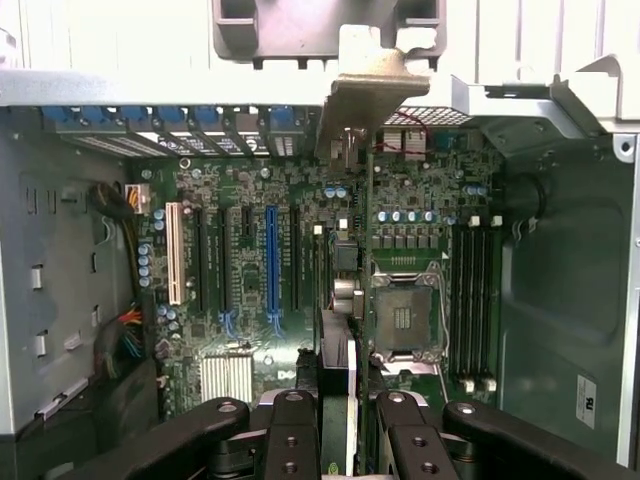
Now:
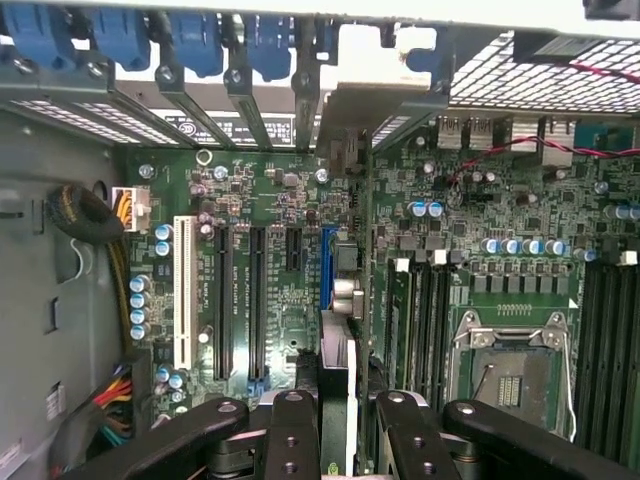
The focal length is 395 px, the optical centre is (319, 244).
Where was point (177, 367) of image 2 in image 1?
[171, 303]
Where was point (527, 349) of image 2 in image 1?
[413, 288]
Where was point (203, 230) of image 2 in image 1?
[185, 211]
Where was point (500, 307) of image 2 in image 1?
[393, 259]
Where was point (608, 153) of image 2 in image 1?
[460, 150]
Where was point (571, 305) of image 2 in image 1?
[444, 256]
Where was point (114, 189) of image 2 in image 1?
[126, 186]
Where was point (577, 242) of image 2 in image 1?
[445, 212]
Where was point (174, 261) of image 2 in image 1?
[167, 233]
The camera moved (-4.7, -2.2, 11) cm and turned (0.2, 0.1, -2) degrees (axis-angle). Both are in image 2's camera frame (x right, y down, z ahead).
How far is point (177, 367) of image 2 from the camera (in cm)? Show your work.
In image 1: (171, 303)
Lens distortion: small
Corrected for the turn = (171, 303) rotated by (-0.2, -0.1, 2) degrees = (168, 299)
Parallax in y = 299 - 367 = -68 px
Pixels from centre = 299 - 244 = 55 px
Depth = (focal length * move down - pixels from centre * move ahead) / parallax = (395 * (-2.2) - 55 * 11) / (-68) = (-869 - 605) / (-68) = -1474 / (-68) = 21.7 cm
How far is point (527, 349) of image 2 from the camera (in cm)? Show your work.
In image 1: (413, 288)
Lens distortion: small
Corrected for the turn = (413, 288) rotated by (-0.2, -0.1, 2) degrees = (411, 293)
Parallax in x = 411 - 527 = -116 px
Pixels from centre = 411 - 319 = 92 px
Depth = (focal length * move right - pixels from centre * move ahead) / parallax = (395 * (-4.7) - 92 * 11) / (-116) = (-1856.5 - 1012) / (-116) = -2868.5 / (-116) = 24.7 cm
